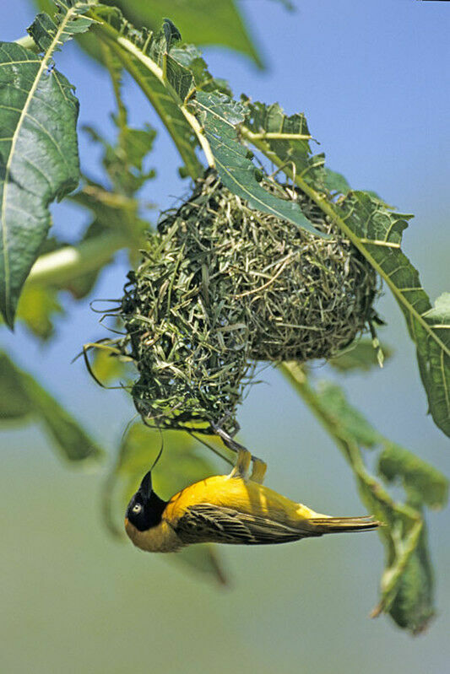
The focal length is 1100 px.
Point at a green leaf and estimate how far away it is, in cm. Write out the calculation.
Position in the image: (372, 245)
Opposite edges: (261, 104), (448, 433)
Size in the image = sqrt((448 - 261)^2 + (433 - 104)^2) = 378 px
Real size ≈ 18.2 cm
Depth = focal length * real size / size in the image = 1100 * 18.2 / 378 = 53.0 cm
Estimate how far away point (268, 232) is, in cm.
52.9
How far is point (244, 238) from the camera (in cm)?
52.9
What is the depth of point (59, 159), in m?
0.43
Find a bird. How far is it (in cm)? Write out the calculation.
Position in the image: (226, 514)
Opposite edges: (125, 516), (378, 521)
Size in the image = sqrt((378 - 125)^2 + (521 - 516)^2) = 253 px
Real size ≈ 11.6 cm
Depth = focal length * real size / size in the image = 1100 * 11.6 / 253 = 50.4 cm
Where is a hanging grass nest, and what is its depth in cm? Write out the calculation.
Position in the image: (235, 303)
Opposite edges: (133, 386), (338, 232)
Size in the image = sqrt((338 - 133)^2 + (386 - 232)^2) = 256 px
Real size ≈ 12.3 cm
Depth = focal length * real size / size in the image = 1100 * 12.3 / 256 = 52.9 cm
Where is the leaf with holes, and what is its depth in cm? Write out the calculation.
Position in the image: (238, 160)
Opposite edges: (197, 93), (321, 236)
Size in the image = sqrt((321 - 197)^2 + (236 - 93)^2) = 189 px
Real size ≈ 7.7 cm
Depth = focal length * real size / size in the image = 1100 * 7.7 / 189 = 44.8 cm
